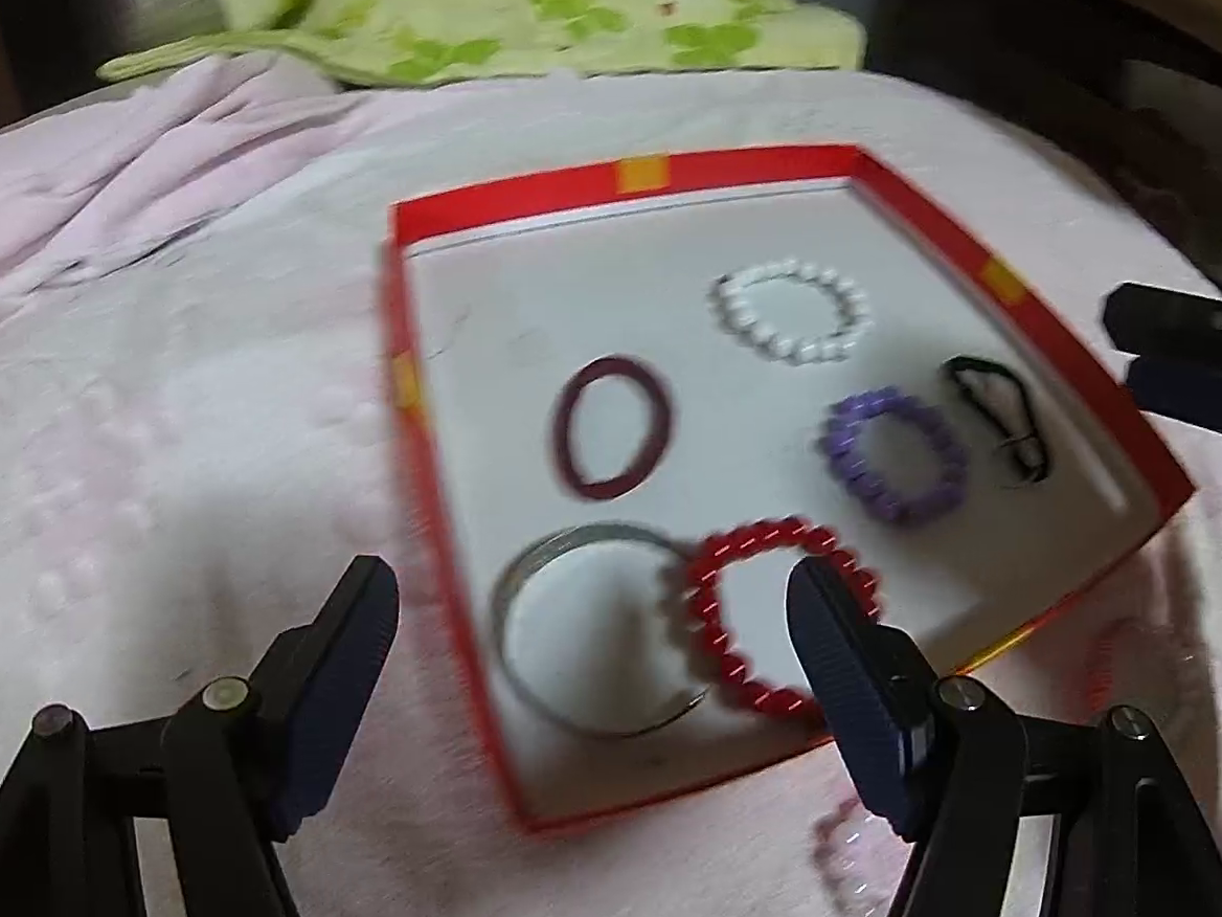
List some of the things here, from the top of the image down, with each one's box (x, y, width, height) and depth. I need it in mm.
- white beaded bracelet: [711, 259, 157, 105], 251 mm
- black cord bracelet: [942, 355, 111, 131], 211 mm
- dark red bracelet: [552, 356, 121, 145], 215 mm
- purple beaded bracelet: [823, 387, 145, 140], 195 mm
- red beaded bracelet: [685, 516, 194, 204], 172 mm
- silver metal bangle: [490, 522, 219, 218], 177 mm

